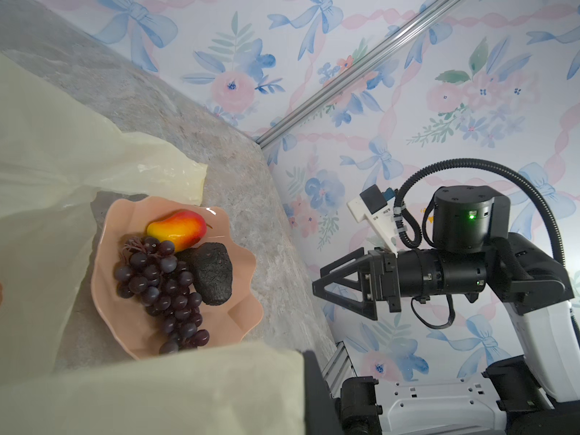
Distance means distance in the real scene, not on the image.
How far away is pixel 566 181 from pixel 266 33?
2.623 ft

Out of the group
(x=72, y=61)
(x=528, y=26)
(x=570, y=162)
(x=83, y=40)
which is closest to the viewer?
(x=72, y=61)

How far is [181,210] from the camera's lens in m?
0.387

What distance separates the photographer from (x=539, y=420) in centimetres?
26.2

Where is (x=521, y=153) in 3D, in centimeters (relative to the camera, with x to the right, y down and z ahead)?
(59.9, -15.4, 59.2)

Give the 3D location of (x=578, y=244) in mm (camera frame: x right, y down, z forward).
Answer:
(681, 60, 528)

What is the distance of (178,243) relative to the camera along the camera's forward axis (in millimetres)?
352

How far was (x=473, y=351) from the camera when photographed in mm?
615

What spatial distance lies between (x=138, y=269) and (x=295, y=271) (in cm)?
47.8

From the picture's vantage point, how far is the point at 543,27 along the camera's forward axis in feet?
1.957

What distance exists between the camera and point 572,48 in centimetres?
56.4

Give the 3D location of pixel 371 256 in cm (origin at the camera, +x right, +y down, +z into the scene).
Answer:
(9.8, 4.4, 28.2)

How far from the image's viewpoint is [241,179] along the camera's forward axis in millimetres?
693

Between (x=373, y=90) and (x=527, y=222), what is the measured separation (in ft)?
1.839

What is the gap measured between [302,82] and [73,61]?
0.563 metres

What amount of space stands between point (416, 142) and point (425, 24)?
1.086ft

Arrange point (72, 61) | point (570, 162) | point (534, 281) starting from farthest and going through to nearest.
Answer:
1. point (570, 162)
2. point (72, 61)
3. point (534, 281)

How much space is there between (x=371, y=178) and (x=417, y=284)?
1.751ft

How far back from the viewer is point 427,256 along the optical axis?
29.6cm

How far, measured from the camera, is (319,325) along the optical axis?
0.701 meters

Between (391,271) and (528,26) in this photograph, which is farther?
(528,26)

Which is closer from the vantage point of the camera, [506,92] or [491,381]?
[491,381]

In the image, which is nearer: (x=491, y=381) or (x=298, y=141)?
(x=491, y=381)
